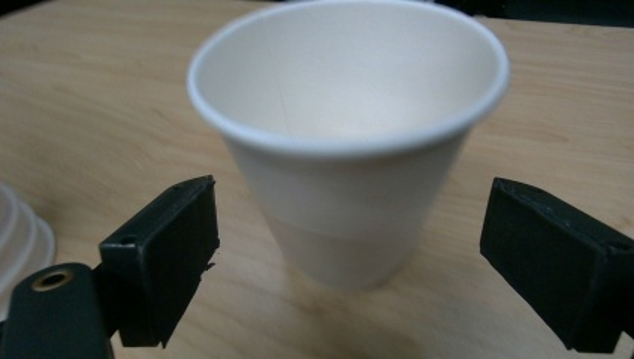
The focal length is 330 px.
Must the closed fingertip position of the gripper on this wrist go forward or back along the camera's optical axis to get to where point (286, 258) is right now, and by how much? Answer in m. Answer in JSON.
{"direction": "forward", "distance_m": 0.039}

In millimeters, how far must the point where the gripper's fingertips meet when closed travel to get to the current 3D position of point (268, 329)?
65

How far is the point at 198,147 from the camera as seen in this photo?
0.718 ft

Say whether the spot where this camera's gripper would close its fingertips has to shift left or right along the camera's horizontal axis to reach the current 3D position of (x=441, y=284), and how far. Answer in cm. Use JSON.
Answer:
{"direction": "right", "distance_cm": 4.5}

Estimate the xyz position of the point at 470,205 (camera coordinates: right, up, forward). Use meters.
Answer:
(0.080, -0.014, 0.168)

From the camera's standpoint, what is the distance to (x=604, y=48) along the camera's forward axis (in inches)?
10.67

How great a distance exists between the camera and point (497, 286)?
0.138 metres

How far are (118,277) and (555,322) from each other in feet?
0.298

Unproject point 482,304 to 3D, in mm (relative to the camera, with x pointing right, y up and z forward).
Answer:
(68, -52, 133)

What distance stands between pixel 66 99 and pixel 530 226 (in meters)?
0.344

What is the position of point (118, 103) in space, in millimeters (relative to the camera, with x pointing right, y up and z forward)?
(-163, 62, 267)

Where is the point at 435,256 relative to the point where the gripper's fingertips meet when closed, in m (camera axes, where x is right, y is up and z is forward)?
(0.046, -0.029, 0.037)

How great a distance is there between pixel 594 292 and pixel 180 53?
0.363 meters

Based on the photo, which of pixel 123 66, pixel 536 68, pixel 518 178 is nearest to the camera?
pixel 518 178

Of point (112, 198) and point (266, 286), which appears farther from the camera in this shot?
point (112, 198)

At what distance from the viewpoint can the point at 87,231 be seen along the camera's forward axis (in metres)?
0.175

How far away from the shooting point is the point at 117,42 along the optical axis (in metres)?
0.362

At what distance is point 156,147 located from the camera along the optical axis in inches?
8.78

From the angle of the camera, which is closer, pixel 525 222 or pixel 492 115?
pixel 525 222

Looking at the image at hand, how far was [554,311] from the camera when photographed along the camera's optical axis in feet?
0.231

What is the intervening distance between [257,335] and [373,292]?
0.167 ft

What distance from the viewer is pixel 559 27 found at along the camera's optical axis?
0.307 meters

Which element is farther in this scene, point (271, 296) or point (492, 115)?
point (492, 115)

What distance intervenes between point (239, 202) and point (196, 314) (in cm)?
6.3

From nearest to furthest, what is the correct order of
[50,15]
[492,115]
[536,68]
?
1. [492,115]
2. [536,68]
3. [50,15]

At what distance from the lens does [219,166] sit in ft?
0.668

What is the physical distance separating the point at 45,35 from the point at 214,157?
366 mm
